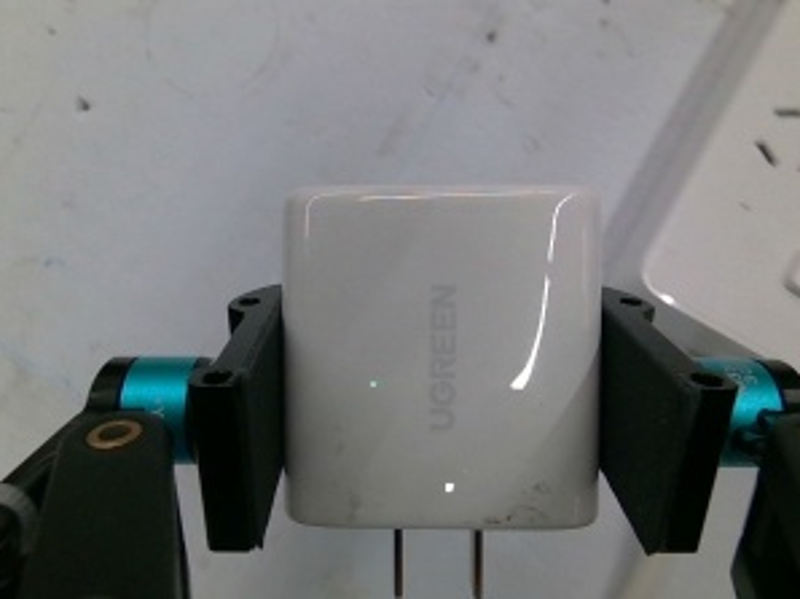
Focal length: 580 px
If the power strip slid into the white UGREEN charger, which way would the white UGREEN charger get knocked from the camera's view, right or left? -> left
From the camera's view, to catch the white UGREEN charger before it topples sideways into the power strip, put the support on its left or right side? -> right
